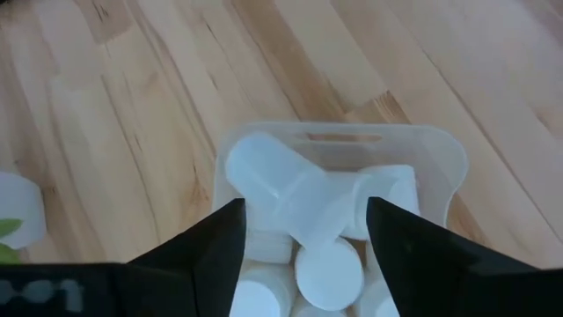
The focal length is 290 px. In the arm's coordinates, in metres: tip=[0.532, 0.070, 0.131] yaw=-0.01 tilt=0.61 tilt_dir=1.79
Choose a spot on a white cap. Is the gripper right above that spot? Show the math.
White cap: at (329, 272)
Going straight down, the gripper lands at: (315, 216)
Offset right in the image: about 0.006 m
Offset up in the image: about -0.029 m
Image right, in the arm's axes = (cos(yaw), sin(yaw)) = (cos(-0.01), sin(-0.01)) = (1.000, -0.010)
Image up, in the arm's axes = (-sin(yaw), cos(yaw)) = (0.010, 1.000)
Move = offset right * image right + offset up * image up = 0.006 * (1.000, -0.010) + (-0.029) * (0.010, 1.000) = (0.006, -0.029) m
New position = tip + move = (0.532, 0.070) + (0.006, -0.029) = (0.538, 0.041) m
Distance to move = sqrt(0.006^2 + (-0.029)^2) = 0.030 m
Lined up (within 0.02 m)? 0.030 >= 0.02, so no
